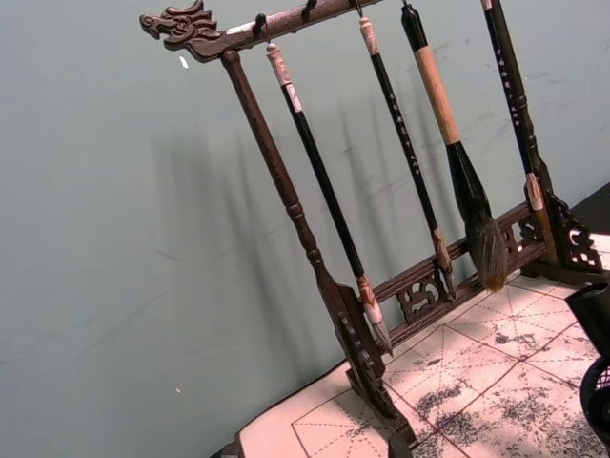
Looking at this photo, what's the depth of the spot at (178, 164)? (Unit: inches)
approx. 18.6 inches
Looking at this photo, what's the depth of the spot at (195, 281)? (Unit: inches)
approx. 19.3 inches
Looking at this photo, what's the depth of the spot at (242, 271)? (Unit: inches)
approx. 20.1 inches
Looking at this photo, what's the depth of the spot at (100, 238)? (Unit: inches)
approx. 17.6 inches
